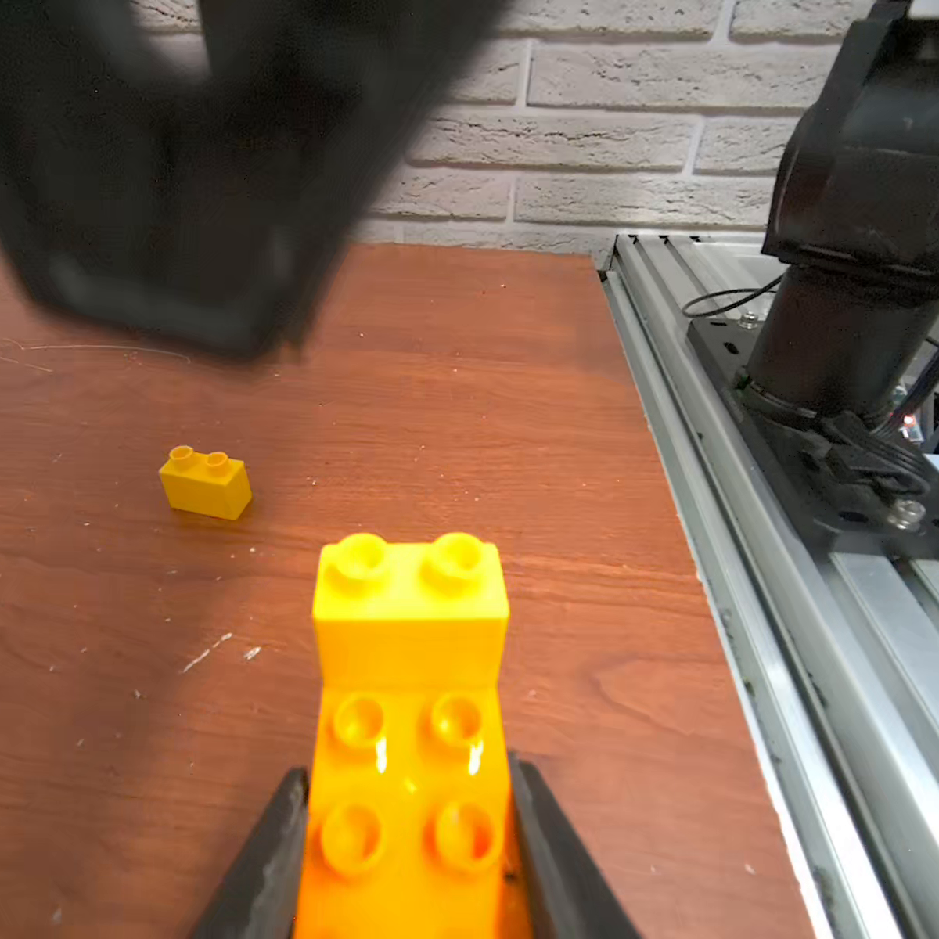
- If this photo were flipped top-to-bottom, would the metal rail @ (814, 651) be to the left or right of the yellow brick @ (410, 601)?
= right
- When painting this scene from back to front, would the yellow brick @ (410, 601) be painted after the metal rail @ (814, 651)?
= yes
- If both were the same real size, which would look smaller in the photo: the yellow brick @ (410, 601) or the metal rail @ (814, 651)?
= the metal rail
